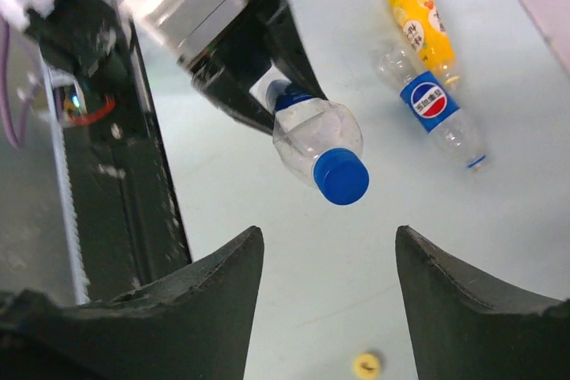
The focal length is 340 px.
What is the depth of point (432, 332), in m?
0.093
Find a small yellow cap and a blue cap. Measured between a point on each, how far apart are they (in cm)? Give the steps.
Small yellow cap: pixel (367, 363), depth ≈ 41.4 cm
Blue cap: pixel (340, 170), depth ≈ 19.2 cm
Difference across the image ≈ 22.6 cm
Depth difference = 41.4 - 19.2 = 22.2 cm
Total distance = sqrt(difference across the image^2 + depth difference^2) = sqrt(22.6^2 + 22.2^2) = 31.7 cm
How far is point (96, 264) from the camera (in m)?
0.416
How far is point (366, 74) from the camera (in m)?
0.562
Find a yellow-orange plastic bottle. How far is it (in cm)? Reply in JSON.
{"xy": [423, 32], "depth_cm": 53.8}
